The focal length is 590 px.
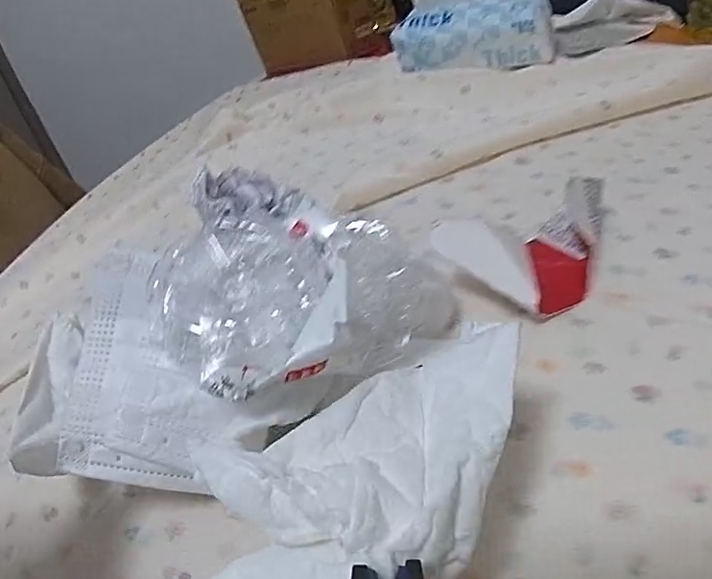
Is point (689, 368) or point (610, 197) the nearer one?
point (689, 368)

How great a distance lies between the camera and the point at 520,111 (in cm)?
39.1

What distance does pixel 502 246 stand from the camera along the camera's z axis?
0.740ft

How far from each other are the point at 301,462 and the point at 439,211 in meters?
0.202

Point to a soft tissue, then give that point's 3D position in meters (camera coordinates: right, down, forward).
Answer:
(369, 478), at (0.003, 0.043, 0.130)

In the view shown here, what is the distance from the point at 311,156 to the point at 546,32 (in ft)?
0.754

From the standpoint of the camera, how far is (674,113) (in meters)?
0.360

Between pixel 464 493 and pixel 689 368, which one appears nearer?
pixel 464 493

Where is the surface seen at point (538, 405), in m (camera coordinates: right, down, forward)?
(0.063, 0.038, 0.193)

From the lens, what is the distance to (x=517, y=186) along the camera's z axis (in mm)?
318

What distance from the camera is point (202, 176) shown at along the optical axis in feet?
0.959

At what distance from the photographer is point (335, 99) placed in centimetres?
48.6

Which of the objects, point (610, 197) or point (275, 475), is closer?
point (275, 475)

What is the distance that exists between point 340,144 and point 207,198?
0.180m

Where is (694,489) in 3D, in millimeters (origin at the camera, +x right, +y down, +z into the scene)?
(102, 55, 149)

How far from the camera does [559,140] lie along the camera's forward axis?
355 millimetres

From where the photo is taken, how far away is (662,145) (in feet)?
1.061

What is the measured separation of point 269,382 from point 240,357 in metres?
0.014
